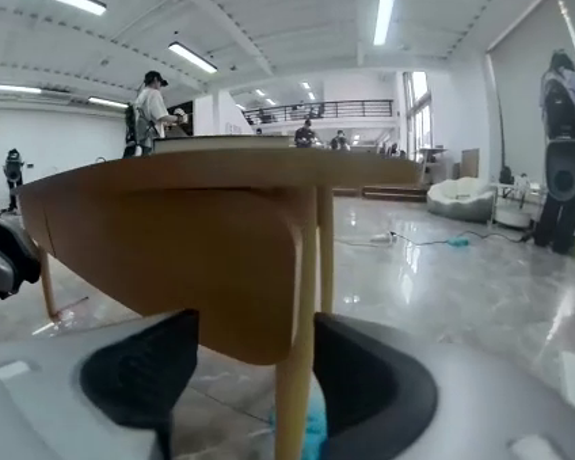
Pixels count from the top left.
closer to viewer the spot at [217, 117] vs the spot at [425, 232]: The spot at [425, 232]
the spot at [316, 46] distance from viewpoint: 2.96 m
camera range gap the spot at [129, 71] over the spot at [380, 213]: 0.39 m
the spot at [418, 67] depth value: 3.02 m
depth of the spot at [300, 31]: 2.53 m
